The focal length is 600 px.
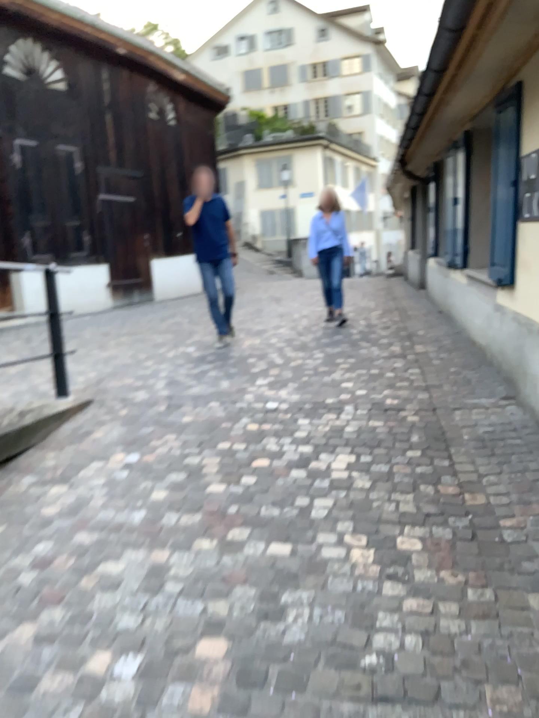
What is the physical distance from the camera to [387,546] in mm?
2400

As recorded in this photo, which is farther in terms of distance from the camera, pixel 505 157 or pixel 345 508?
pixel 505 157

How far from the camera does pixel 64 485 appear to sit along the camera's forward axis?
10.3ft

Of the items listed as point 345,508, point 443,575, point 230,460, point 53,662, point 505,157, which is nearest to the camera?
point 53,662

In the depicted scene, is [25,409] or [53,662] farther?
[25,409]

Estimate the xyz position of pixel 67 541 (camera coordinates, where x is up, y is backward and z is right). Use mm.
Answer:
(-818, -2598, -863)

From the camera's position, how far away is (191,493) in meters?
2.96

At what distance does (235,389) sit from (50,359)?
4.54ft

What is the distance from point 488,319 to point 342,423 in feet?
5.52

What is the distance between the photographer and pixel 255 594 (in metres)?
2.17

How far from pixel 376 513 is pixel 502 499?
0.57 m

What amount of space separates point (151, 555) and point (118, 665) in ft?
1.94

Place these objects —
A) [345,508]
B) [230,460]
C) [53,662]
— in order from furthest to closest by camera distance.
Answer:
[230,460], [345,508], [53,662]

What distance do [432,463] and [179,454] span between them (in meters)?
1.38

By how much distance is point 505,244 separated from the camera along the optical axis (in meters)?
4.10

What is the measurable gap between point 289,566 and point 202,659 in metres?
0.55

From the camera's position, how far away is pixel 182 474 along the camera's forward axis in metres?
3.18

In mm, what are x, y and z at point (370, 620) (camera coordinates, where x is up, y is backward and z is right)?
(-889, -1999, 338)

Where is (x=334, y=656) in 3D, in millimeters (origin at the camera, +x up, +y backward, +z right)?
(-938, -1856, 202)

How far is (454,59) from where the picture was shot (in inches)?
147

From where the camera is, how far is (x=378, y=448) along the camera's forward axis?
10.9ft

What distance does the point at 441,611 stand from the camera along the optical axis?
2016 mm
